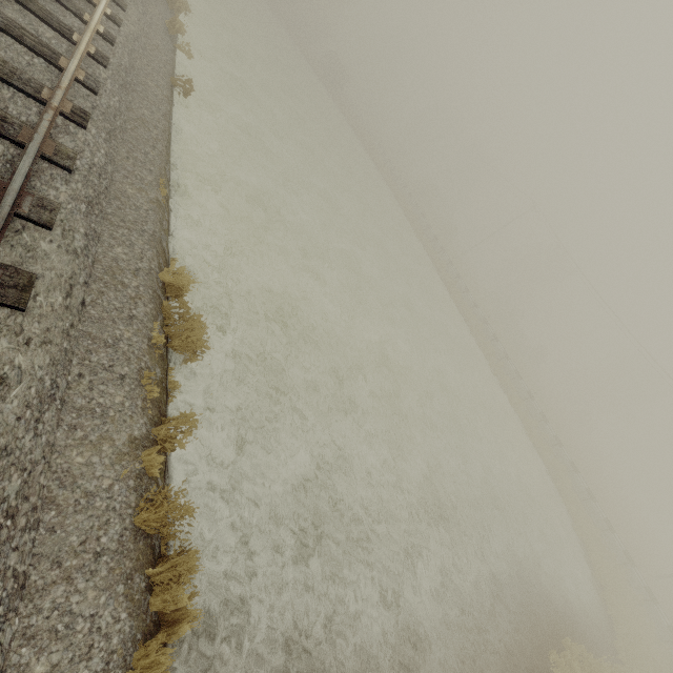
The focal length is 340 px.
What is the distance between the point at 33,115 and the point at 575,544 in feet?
89.6

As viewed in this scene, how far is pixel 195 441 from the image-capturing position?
18.3 ft

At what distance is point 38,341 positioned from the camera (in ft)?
12.3

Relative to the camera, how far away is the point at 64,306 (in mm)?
4211

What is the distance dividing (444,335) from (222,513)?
2002cm

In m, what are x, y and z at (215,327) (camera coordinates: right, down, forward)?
(-2.68, -0.20, 7.43)

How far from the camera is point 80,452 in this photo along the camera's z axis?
3.63 metres

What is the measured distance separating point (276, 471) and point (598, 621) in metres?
18.2

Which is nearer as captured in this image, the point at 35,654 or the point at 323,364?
the point at 35,654

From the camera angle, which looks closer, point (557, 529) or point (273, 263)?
point (273, 263)

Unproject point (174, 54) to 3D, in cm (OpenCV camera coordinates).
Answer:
(-576, -1001, 1193)

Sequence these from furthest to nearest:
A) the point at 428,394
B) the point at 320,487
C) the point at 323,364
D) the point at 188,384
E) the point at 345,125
1. the point at 345,125
2. the point at 428,394
3. the point at 323,364
4. the point at 320,487
5. the point at 188,384

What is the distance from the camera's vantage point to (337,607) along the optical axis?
5.80 m

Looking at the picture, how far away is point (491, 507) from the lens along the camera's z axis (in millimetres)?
12961

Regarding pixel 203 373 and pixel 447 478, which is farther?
pixel 447 478

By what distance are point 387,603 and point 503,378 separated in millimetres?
24352

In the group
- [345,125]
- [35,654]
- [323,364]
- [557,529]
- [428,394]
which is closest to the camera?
[35,654]

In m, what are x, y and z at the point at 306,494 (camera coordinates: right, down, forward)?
(-0.60, 3.14, 6.68)

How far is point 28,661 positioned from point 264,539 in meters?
3.20
